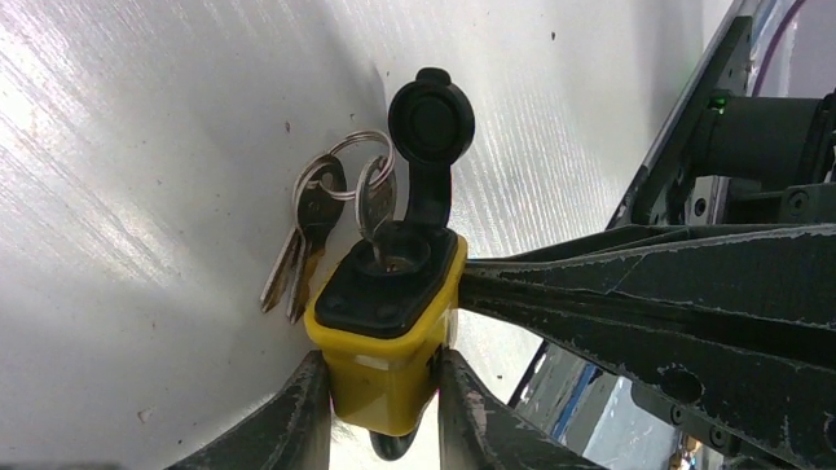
Input: Looking from the bottom of the picture upward, is the key at column 319, row 210 seen later than the yellow padlock?
Output: yes
Input: A horizontal line sweeps up the photo from the bottom edge. Which of the yellow padlock or the key at column 319, row 210 does it touch first?
Output: the yellow padlock
